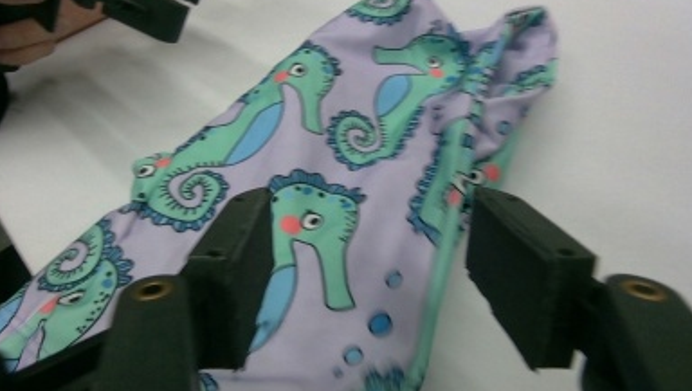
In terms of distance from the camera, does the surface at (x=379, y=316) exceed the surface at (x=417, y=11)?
No
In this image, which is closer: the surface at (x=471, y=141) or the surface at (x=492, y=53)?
surface at (x=471, y=141)
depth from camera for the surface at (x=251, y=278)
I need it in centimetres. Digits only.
8
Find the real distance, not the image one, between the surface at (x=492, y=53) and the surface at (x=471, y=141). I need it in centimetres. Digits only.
6
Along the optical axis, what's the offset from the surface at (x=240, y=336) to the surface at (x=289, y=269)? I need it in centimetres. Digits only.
9
